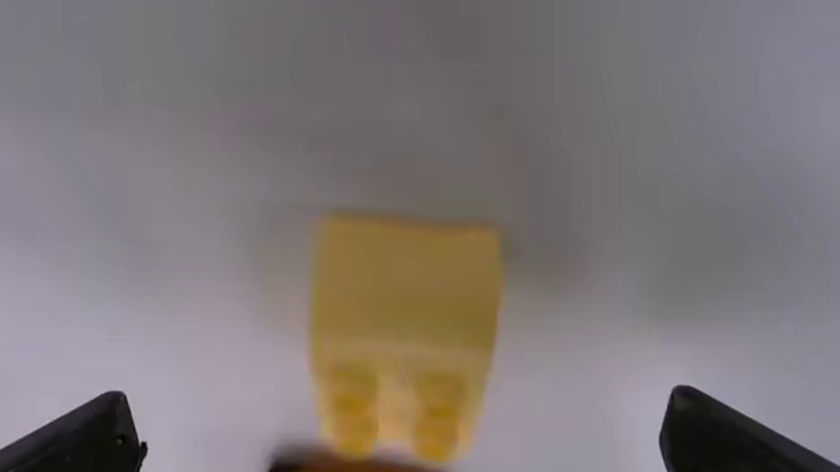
Question: Distance and direction, both horizontal and vertical, from the gripper's aim to the yellow block near <407, 286>? [centimeters] Round it. Reply in plain English.
Answer: Shift it 0 centimeters right and 2 centimeters up.

